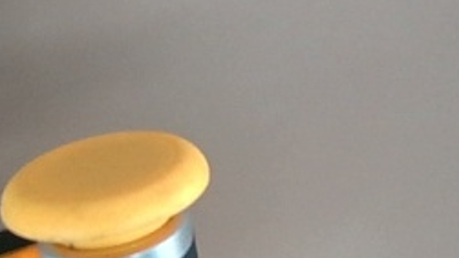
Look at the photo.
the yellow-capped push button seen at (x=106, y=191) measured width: 4 centimeters
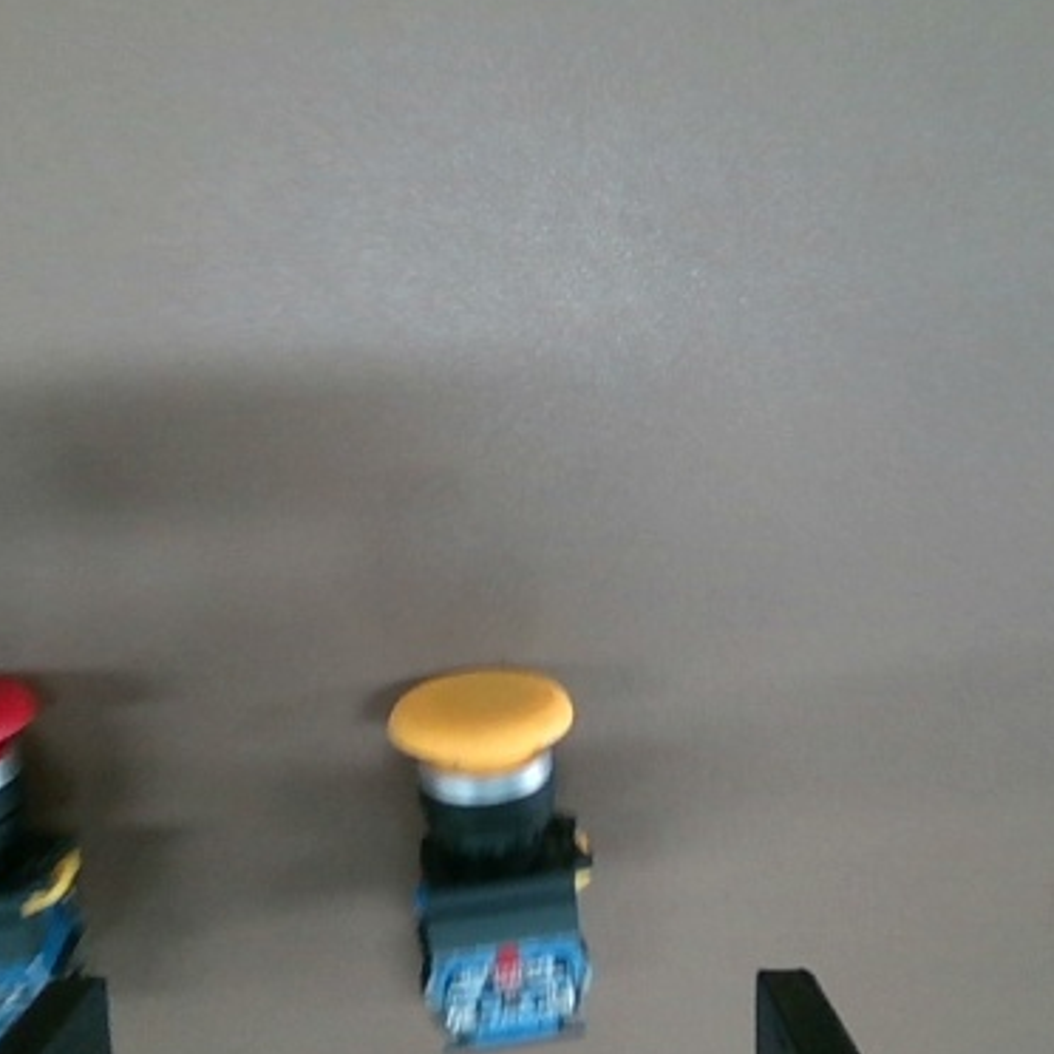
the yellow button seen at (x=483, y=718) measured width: 4 centimeters
